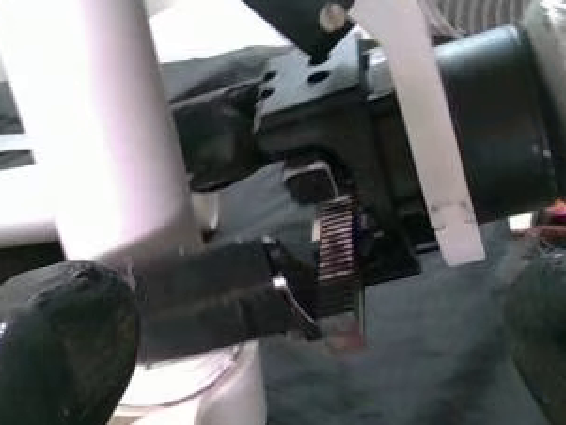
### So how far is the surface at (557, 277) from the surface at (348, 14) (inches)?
approx. 3.1 in

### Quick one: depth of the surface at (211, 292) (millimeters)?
approx. 160 mm

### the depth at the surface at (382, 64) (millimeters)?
approx. 171 mm

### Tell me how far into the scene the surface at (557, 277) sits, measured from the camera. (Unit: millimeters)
approx. 89 mm

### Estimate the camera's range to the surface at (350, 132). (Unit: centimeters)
approx. 16.8 cm

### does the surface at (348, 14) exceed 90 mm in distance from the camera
yes

